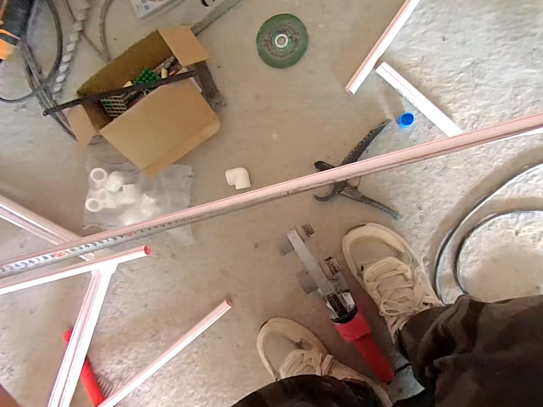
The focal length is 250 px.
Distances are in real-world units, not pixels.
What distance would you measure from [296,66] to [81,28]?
1.454ft

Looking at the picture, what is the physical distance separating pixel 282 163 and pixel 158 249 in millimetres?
322

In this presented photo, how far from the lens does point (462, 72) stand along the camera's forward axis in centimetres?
44.2

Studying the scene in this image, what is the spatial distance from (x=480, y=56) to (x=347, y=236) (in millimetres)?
387

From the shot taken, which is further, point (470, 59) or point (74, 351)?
point (74, 351)

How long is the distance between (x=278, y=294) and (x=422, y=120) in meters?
0.437

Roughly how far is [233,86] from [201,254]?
0.349 metres

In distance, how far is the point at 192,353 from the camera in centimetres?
55.6

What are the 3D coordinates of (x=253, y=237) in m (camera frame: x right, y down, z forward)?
(-0.038, 0.070, 0.520)

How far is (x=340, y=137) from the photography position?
0.490m

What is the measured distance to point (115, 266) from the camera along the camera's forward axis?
519 millimetres

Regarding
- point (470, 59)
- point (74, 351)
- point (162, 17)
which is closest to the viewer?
point (470, 59)

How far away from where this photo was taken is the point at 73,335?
21.25 inches

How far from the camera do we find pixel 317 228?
0.507 meters

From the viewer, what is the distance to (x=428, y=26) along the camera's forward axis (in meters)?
0.441

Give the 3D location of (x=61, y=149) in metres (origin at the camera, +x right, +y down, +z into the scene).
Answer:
(-0.460, -0.119, 0.551)

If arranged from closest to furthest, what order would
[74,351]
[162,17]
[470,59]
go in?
[470,59], [162,17], [74,351]

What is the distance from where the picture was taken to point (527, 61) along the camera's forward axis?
428mm

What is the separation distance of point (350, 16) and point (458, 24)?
0.183m

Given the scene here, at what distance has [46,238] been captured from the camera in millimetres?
549

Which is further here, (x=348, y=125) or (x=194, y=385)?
(x=194, y=385)

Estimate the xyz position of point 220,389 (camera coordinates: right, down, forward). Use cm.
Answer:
(-11.3, 40.9, 55.2)

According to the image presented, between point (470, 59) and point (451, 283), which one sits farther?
point (451, 283)
